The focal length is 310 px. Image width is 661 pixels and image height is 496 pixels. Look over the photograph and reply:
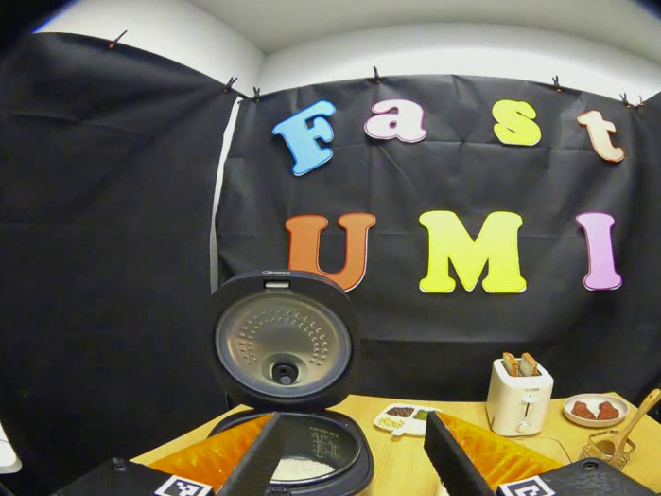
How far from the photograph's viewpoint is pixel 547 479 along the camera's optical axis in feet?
0.147

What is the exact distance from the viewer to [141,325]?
2.684ft

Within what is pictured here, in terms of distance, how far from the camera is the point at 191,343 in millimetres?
951

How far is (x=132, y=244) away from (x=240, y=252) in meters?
0.393

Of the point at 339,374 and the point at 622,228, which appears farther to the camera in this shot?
the point at 622,228

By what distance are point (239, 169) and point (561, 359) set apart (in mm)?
1358

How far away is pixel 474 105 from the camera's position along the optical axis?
2.958 feet

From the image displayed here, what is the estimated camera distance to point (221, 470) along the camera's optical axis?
76mm

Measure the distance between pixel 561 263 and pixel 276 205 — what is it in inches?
38.43

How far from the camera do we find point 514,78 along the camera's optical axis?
878 millimetres

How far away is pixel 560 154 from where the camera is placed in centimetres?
76.4

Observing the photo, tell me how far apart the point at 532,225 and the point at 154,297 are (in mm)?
1240

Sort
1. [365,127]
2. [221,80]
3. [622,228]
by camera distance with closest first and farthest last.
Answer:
[622,228], [365,127], [221,80]

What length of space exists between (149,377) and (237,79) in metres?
1.424

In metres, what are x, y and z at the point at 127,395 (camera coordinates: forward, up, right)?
(0.718, -0.505, -0.700)

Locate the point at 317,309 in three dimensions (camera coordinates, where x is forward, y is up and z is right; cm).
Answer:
(38.3, -8.9, -1.8)

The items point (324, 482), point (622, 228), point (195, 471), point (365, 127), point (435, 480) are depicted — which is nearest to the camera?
point (195, 471)

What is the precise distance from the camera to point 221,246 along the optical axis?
1079 mm

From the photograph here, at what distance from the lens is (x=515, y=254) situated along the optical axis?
79.7 cm

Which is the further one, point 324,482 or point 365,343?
point 365,343

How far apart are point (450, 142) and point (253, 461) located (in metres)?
1.050

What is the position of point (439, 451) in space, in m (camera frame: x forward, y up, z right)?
(0.098, -0.101, 0.046)

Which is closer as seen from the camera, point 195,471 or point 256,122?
point 195,471
